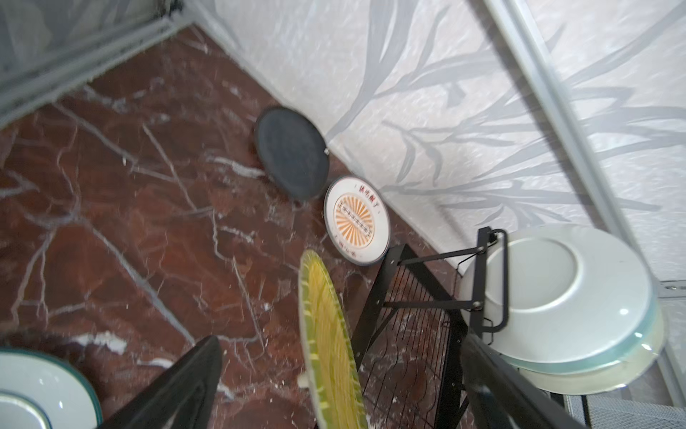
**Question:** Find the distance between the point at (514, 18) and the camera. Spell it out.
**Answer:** Thirty-three centimetres.

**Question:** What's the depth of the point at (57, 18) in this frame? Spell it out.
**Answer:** Thirty-four centimetres.

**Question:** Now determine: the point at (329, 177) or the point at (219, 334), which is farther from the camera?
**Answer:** The point at (329, 177).

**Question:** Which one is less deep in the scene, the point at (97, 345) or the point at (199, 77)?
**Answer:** The point at (97, 345).

